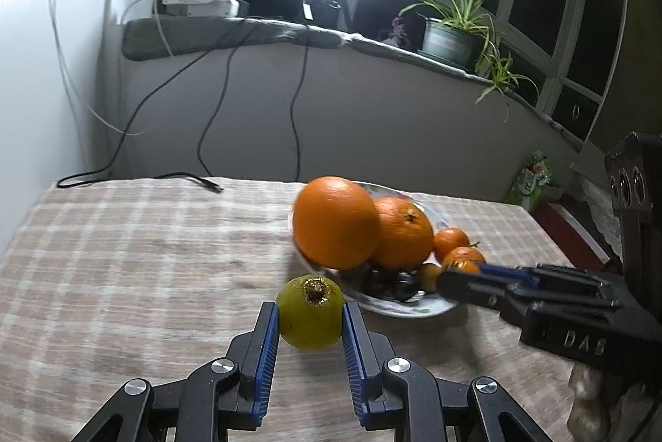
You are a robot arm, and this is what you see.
### Perspective aside, which is larger in reality, the biggest orange located at (335,218) or the green fruit located at (309,301)?
biggest orange

### Find the green fruit located at (309,301) in the image. Is the potted plant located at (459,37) to the right or left of it?
right

### Does the biggest orange located at (335,218) appear to the left or to the right of the potted plant in the frame?
left

### Relative to the dark fruit located at (407,287), is the green fruit located at (309,301) farther from or closer to the camera?
closer

### Which way, up or down in the image, would the dark fruit located at (407,287) have to slide to end up at the biggest orange located at (335,218)?
up

### i need to know: does the dark fruit located at (407,287) go farther from the camera or closer to the camera when it's moved to the potted plant?
farther

### Using the dark fruit located at (407,287) as the origin, is the potted plant up or down along the image's vertical axis?
up

### From the camera's point of view, does the biggest orange located at (335,218) need to move closer or farther to get to the potted plant?
farther

